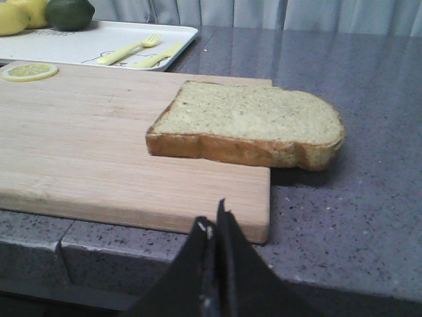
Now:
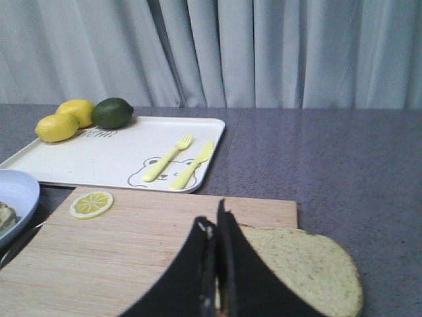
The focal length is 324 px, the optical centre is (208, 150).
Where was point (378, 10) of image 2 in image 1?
out of view
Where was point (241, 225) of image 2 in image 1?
[207, 83]
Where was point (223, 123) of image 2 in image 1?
[196, 31]
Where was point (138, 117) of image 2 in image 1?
[100, 22]
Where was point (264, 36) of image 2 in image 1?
out of view
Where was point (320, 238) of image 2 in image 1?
[298, 93]
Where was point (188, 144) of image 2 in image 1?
[154, 44]
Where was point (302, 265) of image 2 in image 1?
[275, 110]
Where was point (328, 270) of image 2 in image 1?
[305, 113]
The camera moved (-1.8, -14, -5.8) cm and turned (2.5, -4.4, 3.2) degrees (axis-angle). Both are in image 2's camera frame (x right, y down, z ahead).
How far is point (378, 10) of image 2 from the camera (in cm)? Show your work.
In image 1: out of view, so can't triangulate
Depth by eye ≈ 62.0 cm
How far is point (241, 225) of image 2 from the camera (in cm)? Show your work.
In image 1: (207, 83)
Lens distortion: small
Corrected for the turn = (207, 83) rotated by (-2.5, 4.4, -3.2) degrees = (228, 97)
Parallax in y = 97 - 225 = -128 px
Pixels from centre = 97 - 150 = -53 px
Depth = (focal length · move down - pixels from centre · move ahead) / parallax = (324 · (-14) - (-53) · (-5.8)) / (-128) = (-4536 - 307.4) / (-128) = -4843.4 / (-128) = 37.8 cm
